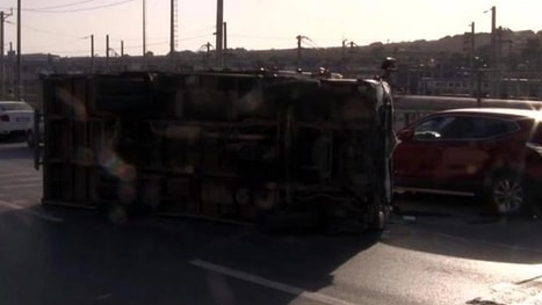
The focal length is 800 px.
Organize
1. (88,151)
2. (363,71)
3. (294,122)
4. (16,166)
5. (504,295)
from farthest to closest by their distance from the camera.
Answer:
(363,71), (16,166), (88,151), (294,122), (504,295)

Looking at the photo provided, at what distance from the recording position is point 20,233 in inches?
424

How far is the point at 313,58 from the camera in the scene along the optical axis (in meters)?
34.5

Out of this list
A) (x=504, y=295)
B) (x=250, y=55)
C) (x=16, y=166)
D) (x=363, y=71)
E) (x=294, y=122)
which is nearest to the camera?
(x=504, y=295)

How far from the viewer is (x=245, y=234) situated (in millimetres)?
10660

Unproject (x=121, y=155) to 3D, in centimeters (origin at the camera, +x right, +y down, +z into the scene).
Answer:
(-226, 5, 1204)

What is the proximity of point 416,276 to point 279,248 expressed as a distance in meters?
2.02

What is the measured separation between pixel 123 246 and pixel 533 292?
488cm

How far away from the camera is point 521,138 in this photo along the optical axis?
1220cm

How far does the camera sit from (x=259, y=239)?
34.0 feet

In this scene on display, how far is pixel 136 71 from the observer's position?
1198 centimetres

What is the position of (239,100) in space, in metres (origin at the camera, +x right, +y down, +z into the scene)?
(-0.43, -0.72, 11.06)

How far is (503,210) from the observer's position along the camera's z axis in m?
12.3

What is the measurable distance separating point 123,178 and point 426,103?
13553 millimetres

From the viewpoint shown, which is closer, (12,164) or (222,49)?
(12,164)

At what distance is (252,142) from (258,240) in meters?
1.41

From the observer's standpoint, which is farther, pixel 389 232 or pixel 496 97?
pixel 496 97

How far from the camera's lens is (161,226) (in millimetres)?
11344

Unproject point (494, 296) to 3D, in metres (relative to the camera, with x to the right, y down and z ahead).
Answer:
(2.10, 1.35, 7.57)

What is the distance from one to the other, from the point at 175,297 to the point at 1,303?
1.56 metres

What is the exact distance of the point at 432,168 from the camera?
1322 centimetres

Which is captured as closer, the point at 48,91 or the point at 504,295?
the point at 504,295

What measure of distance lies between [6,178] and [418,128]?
942cm
